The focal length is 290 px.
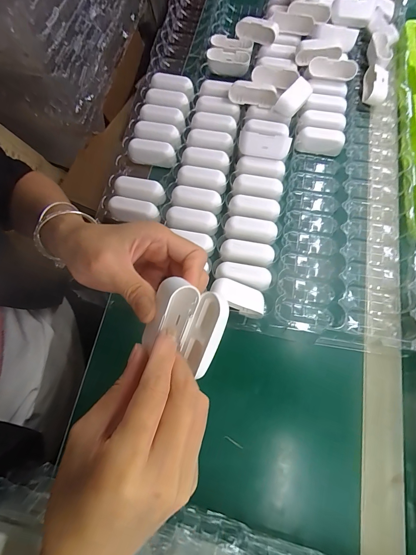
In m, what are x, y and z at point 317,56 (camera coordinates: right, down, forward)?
(0.154, -0.311, 0.408)

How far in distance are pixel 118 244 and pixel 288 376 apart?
228 mm

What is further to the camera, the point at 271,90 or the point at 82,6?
the point at 82,6

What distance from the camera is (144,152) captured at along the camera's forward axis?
1.267ft

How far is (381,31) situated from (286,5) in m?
0.156

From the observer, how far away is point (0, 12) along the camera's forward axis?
1.891ft

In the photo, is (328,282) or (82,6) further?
(82,6)

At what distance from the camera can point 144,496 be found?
0.442ft

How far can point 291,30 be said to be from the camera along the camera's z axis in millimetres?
448

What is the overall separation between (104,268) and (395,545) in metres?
0.355

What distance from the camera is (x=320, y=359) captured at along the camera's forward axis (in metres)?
0.325

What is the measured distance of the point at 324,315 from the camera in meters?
0.337

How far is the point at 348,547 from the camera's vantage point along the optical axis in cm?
26.7

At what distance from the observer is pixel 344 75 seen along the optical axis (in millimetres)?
409

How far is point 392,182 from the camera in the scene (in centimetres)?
39.1

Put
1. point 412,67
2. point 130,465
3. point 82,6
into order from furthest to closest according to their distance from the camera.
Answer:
point 82,6
point 412,67
point 130,465

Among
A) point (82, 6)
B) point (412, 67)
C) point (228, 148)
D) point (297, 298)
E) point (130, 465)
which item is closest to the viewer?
point (130, 465)

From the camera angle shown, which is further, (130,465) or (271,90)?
(271,90)

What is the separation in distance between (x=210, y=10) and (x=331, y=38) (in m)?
0.228

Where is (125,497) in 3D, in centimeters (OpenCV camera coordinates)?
(-3.7, 9.8, 12.9)

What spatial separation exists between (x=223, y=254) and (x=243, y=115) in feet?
0.703

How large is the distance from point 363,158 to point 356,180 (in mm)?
40

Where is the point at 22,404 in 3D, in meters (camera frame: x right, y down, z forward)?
(-0.213, 0.146, 0.334)
